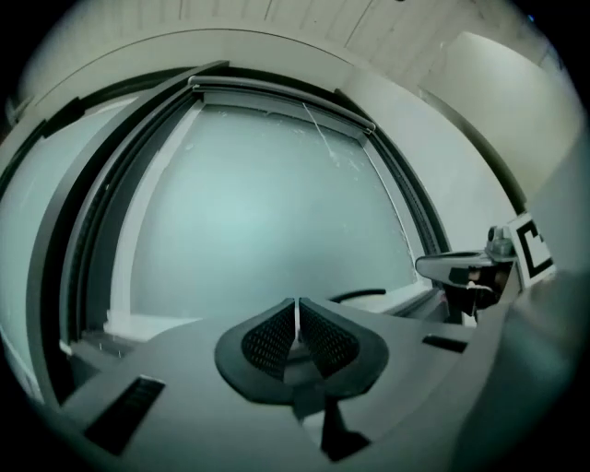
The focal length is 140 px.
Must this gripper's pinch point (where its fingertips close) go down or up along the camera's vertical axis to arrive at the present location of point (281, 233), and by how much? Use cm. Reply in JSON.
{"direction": "up", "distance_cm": 5.5}

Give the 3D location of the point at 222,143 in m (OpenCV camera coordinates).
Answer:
(-0.200, -0.251, 0.316)

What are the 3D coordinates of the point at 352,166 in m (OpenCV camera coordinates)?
(0.212, -0.255, 0.468)

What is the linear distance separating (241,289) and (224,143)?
37.3cm

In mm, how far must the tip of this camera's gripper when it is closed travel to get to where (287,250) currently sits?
153

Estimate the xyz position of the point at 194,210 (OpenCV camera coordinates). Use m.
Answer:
(-0.193, -0.045, 0.228)

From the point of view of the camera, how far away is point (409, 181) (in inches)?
16.61

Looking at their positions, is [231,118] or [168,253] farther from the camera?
[231,118]

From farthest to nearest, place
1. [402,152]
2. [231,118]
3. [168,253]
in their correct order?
[402,152] > [231,118] > [168,253]

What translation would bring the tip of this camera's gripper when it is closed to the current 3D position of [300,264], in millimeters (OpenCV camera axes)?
(0, 2, 147)

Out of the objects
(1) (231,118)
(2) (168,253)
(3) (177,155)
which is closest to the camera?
(2) (168,253)

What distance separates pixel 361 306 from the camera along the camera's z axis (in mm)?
235

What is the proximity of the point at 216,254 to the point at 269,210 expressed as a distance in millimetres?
133

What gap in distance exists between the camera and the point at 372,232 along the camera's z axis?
35.8 centimetres

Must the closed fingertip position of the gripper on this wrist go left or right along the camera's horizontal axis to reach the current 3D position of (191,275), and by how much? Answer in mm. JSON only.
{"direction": "left", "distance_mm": 176}

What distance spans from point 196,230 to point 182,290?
0.11 meters

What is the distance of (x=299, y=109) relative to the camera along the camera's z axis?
459 mm

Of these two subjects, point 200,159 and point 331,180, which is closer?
point 200,159

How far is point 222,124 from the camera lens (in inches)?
13.75

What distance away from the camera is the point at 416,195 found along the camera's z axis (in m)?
0.39

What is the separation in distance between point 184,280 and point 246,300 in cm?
10.6

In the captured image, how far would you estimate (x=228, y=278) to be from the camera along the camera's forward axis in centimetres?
20.7

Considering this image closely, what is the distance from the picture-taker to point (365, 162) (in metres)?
0.53

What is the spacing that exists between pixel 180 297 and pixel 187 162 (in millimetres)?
294

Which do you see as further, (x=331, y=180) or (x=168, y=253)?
(x=331, y=180)

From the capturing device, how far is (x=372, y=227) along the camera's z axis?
1.205 ft

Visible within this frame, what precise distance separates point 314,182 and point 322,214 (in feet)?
0.32
